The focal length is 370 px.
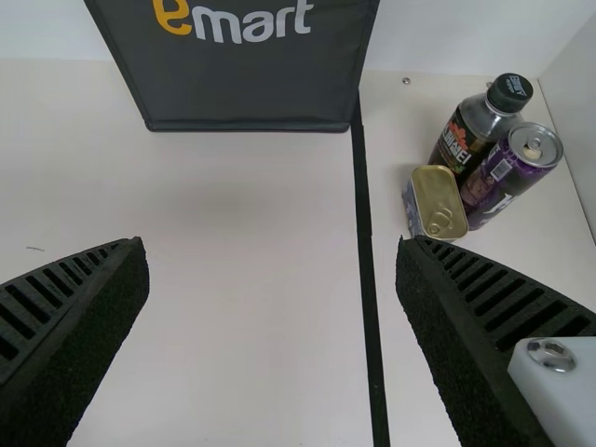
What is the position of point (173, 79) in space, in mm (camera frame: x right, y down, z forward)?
(-147, -168, 427)

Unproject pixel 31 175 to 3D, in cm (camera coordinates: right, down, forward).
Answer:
(-35.8, -6.3, 48.5)

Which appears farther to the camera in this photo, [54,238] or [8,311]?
[54,238]

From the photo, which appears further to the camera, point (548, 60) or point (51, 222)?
point (548, 60)

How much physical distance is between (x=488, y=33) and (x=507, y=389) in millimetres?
616

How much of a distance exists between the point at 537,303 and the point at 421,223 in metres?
0.37

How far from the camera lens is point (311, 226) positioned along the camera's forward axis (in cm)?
47.2

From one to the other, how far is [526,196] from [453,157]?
6.00 inches

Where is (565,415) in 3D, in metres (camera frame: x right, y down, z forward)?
(0.038, 0.028, 0.052)

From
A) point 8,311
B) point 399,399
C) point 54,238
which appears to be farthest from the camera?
point 54,238

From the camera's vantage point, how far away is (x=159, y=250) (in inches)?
17.64

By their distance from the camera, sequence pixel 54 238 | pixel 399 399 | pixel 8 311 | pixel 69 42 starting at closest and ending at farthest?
1. pixel 8 311
2. pixel 399 399
3. pixel 54 238
4. pixel 69 42

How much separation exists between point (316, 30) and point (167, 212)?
280mm

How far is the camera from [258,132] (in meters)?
0.53

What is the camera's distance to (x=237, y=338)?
40.8 centimetres

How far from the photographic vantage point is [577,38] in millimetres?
530

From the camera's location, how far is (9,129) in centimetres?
51.4

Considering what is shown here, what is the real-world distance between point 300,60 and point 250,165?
0.16 metres

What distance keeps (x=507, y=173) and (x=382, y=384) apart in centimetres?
25.7

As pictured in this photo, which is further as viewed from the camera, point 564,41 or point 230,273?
point 564,41

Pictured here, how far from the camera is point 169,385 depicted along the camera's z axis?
0.39 m

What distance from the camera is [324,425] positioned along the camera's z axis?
14.79 inches

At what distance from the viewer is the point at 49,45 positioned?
1.811 ft
